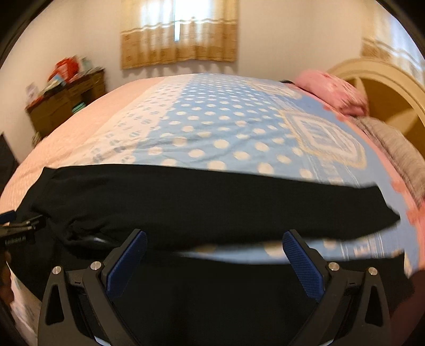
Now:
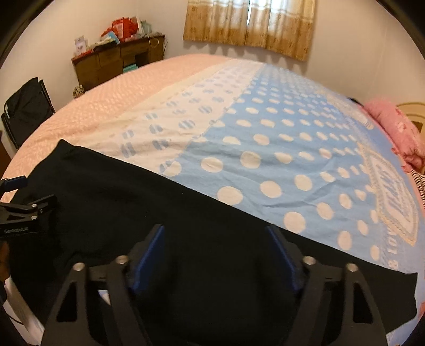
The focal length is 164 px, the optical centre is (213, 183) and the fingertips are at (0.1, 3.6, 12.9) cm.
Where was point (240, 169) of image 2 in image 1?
[173, 148]
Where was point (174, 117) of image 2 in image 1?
[125, 132]
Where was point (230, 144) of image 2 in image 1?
[165, 136]
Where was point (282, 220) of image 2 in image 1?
[206, 165]
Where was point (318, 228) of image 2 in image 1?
[237, 165]
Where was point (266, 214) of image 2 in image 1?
[194, 166]
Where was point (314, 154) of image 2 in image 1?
[231, 126]
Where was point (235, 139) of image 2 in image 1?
[169, 133]
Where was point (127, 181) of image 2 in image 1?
[102, 173]
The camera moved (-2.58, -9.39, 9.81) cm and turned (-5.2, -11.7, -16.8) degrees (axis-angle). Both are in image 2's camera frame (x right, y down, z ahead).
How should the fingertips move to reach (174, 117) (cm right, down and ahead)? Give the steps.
Match in image 1: (125, 132)
Lens distortion: too large to triangulate
Depth by eye ≈ 30.5 cm
Right of the camera ≈ -8.0 cm
Down from the camera ≈ -13.2 cm
From the fingertips = (right, down, depth) − fingertips = (-8.0, -13.2, 30.5) − (0.1, 3.6, 12.9) = (-8.1, -16.8, 17.6) cm
If I closed now, would that point be between the fingertips? no
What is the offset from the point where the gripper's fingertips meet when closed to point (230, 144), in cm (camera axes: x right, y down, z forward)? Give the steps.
Match in image 1: (165, 136)
Lens distortion: too large to triangulate
Depth by eye ≈ 26.2 cm
Right of the camera = (x − centre x) × depth ÷ focal length = (230 − 213) × 26.2 ÷ 164 = 2.7 cm
Down from the camera = (y − centre y) × depth ÷ focal length = (144 − 183) × 26.2 ÷ 164 = -6.2 cm
From the fingertips = (right, down, depth) − fingertips = (2.7, -6.2, 26.2) − (0.1, 3.6, 12.9) = (2.6, -9.8, 13.3) cm
If I closed now, would that point be between the fingertips? no
